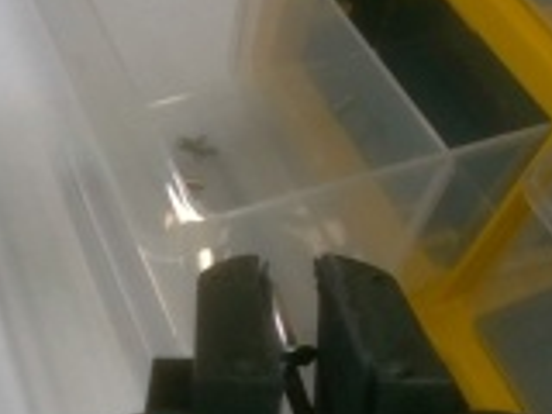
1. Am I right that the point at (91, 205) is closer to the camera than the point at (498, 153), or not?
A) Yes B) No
B)
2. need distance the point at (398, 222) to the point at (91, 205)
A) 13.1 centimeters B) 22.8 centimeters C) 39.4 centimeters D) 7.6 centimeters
A)
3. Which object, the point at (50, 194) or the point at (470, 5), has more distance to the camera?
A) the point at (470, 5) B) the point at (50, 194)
B)
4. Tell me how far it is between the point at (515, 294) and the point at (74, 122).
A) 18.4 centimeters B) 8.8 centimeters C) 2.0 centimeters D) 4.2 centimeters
A)
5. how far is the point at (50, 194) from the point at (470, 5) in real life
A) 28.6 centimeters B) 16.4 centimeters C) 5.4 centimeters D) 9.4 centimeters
B)
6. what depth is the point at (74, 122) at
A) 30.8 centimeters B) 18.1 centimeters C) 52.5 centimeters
A)
